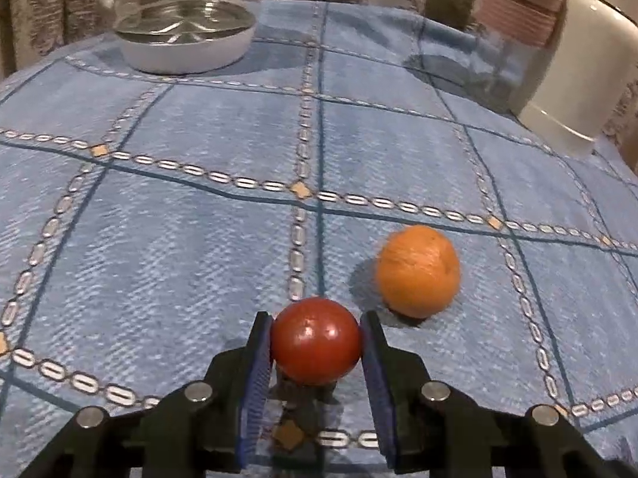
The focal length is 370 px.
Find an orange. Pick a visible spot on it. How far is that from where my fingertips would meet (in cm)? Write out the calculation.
Where the fingertips would meet: pixel (315, 323), depth ≈ 13.1 cm
Orange: pixel (417, 263), depth ≈ 14.5 cm
Forward = object depth - fingertip depth = 14.5 - 13.1 = 1.4 cm
Right of the fingertips ≈ 4.2 cm
Down from the fingertips ≈ -2.0 cm
Straight-line distance = sqrt(forward^2 + right^2 + down^2) = sqrt(1.4^2 + 4.2^2 + (-2.0)^2) = 4.9 cm
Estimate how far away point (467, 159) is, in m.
0.26
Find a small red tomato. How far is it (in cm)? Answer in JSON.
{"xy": [315, 336], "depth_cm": 10.8}
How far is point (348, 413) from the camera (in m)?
0.13
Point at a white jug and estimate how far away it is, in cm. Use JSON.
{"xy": [570, 92], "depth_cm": 31.2}
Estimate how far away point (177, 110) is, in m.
0.24
